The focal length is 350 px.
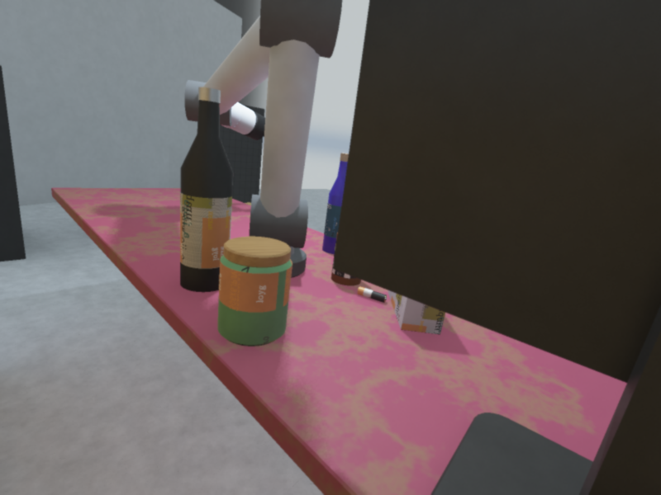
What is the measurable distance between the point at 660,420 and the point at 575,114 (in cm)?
17.7

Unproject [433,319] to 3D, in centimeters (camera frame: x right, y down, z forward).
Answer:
(15.0, 10.5, 51.1)

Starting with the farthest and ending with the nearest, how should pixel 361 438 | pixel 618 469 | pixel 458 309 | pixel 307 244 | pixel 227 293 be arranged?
pixel 307 244, pixel 227 293, pixel 361 438, pixel 458 309, pixel 618 469

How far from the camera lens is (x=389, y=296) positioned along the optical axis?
627 mm

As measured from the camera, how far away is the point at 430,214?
0.28 metres

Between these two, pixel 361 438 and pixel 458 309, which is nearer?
pixel 458 309

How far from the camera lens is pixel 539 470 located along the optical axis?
29.3 centimetres

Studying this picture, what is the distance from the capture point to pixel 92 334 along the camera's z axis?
1449 mm

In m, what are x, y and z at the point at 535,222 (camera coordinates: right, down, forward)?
(0.137, -0.017, 0.234)

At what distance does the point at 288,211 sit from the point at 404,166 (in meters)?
0.36

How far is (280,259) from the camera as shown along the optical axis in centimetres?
41.0

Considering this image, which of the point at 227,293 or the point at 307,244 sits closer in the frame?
the point at 227,293

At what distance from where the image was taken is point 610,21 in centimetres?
19.7

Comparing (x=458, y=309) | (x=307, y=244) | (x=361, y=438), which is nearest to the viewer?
(x=458, y=309)

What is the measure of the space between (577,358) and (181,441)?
3.597 feet

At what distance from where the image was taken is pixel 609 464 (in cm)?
20.6

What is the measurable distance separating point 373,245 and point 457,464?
194 millimetres

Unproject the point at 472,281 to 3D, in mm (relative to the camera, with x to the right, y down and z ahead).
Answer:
(107, 26, 265)

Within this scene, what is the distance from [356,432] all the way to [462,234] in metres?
0.20

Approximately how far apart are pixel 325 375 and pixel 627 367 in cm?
26.8

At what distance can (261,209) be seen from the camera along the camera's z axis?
2.039 feet

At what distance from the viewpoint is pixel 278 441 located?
0.33m

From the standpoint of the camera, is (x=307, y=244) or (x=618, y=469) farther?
(x=307, y=244)
